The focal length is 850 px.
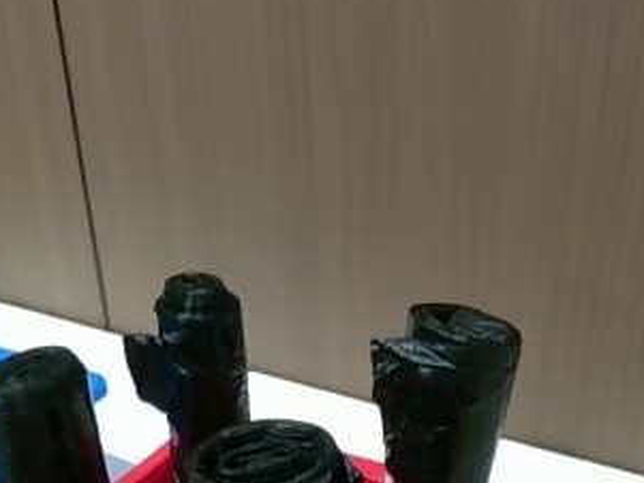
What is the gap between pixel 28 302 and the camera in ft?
2.497

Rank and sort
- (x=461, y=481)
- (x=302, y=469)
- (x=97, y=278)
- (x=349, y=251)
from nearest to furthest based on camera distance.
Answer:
1. (x=302, y=469)
2. (x=461, y=481)
3. (x=349, y=251)
4. (x=97, y=278)

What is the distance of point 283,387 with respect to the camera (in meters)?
0.618

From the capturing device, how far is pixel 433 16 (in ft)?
1.599

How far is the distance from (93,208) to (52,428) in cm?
41.2

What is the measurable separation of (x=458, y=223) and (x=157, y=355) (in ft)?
0.735

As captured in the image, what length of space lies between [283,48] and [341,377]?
0.750 ft

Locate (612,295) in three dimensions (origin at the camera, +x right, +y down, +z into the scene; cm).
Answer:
(16.6, 3.2, 48.1)

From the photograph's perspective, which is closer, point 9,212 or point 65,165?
point 65,165

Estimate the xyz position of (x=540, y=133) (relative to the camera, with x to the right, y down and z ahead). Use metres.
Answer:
(0.120, -0.058, 0.476)

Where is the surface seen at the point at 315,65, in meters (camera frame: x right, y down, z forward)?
(-0.004, -0.107, 0.536)

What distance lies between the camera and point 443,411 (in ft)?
1.036

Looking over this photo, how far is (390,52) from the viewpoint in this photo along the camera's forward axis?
50.7 cm

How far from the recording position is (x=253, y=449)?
0.827ft

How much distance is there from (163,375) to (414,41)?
248 mm

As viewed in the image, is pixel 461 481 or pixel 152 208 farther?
pixel 152 208

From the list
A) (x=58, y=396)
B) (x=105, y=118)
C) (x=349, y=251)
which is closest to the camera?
(x=58, y=396)

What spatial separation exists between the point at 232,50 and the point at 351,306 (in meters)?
0.186

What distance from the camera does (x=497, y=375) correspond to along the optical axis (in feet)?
1.024

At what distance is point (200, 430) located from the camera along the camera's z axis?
376mm

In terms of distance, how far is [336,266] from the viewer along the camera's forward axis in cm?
57.5

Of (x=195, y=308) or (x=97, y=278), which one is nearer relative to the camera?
(x=195, y=308)

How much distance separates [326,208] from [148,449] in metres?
0.198
